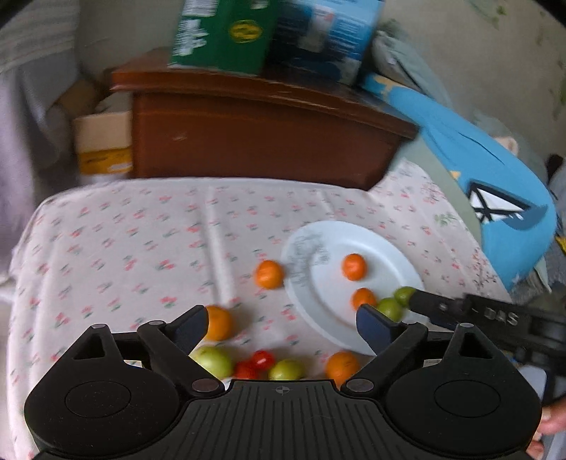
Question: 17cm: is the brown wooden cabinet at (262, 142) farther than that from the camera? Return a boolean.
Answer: True

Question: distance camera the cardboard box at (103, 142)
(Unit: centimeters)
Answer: 37.6cm

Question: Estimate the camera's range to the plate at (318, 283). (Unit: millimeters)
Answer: 297mm

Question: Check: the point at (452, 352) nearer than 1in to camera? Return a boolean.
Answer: False

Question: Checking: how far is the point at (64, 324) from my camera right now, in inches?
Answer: 6.8in

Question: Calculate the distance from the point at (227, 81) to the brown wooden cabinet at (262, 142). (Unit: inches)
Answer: 4.4in

